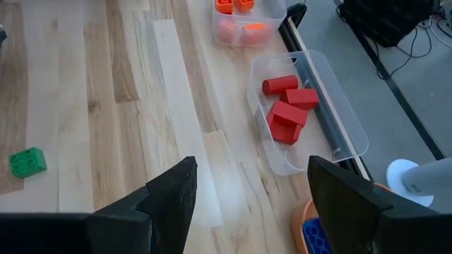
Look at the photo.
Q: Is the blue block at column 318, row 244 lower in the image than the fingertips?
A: Yep.
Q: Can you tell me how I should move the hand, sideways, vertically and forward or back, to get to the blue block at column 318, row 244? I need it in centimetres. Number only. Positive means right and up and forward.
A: [11.8, -21.6, 15.4]
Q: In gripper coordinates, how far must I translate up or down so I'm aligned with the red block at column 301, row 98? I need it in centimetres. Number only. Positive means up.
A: -3.8
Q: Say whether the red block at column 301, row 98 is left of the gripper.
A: Nope.
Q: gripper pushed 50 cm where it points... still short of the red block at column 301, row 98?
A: Nope.
